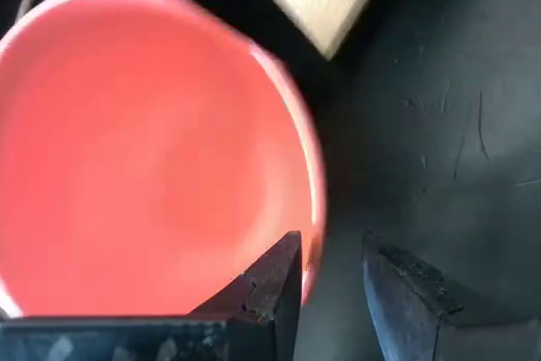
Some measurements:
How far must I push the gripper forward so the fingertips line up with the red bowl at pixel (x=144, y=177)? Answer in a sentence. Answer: Looking down the gripper's axis, the fingertips are behind the red bowl at pixel (x=144, y=177) by 2.9 inches.
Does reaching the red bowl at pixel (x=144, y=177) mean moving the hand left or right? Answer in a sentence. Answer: Aligning the TCP with the red bowl at pixel (x=144, y=177) requires a shift to the left.
